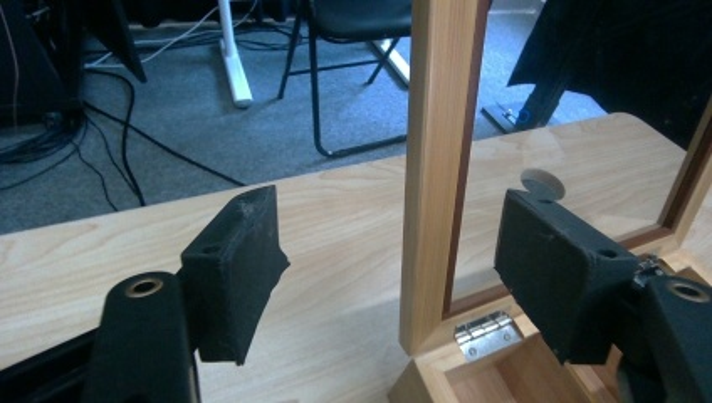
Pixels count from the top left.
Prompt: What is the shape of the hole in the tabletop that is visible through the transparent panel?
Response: Round

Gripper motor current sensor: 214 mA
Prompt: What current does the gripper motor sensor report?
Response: The gripper motor sensor reports a current of 214 mA.

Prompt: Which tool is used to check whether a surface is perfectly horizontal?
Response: A spirit level

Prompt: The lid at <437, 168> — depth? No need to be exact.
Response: Roughly 0.15 meters.

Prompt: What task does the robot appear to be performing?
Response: Opening or closing a wooden box

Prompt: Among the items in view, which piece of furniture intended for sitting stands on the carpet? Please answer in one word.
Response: Chair

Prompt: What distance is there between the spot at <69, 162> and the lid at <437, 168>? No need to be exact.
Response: Roughly 1.34 meters in a straight line.

